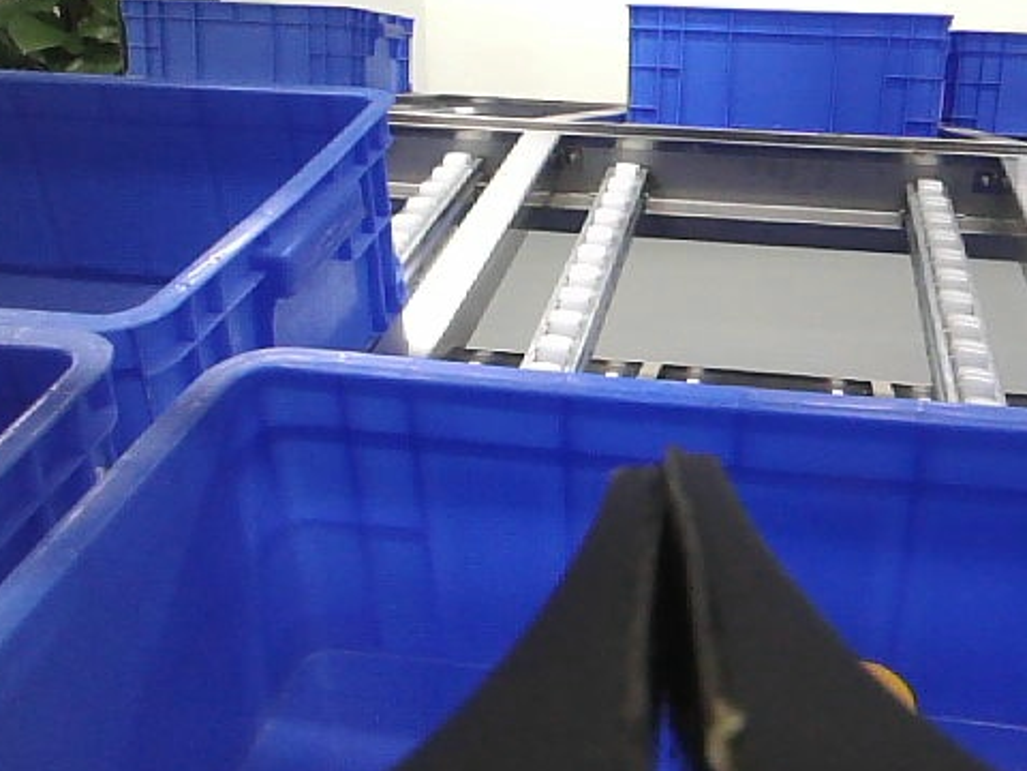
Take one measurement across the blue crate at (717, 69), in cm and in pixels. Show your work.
True size ≈ 38.2 cm
Opposite edges: (632, 66), (942, 76)
Apparent size = √((942 - 632)² + (76 - 66)²) = 310 px
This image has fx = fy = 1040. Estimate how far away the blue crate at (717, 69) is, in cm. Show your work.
Depth = focal length × true size / apparent size = 1040 × 38.2 / 310 = 128.2 cm
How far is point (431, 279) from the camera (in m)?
0.775
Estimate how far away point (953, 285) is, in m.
0.798
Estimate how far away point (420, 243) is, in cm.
87.8
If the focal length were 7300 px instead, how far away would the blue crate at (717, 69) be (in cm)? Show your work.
Depth = focal length × true size / apparent size = 7300 × 38.2 / 310 = 899.5 cm
